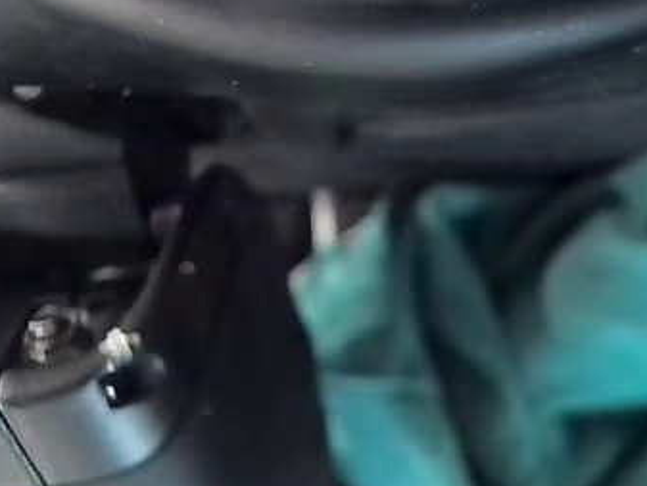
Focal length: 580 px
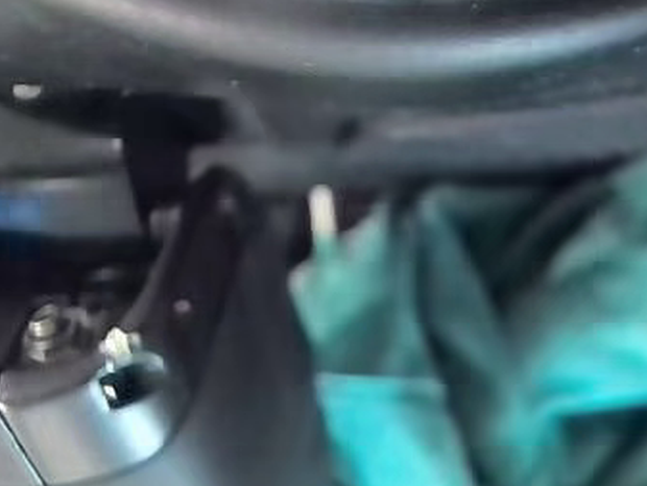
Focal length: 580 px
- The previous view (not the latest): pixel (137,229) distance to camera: 6.3 centimeters
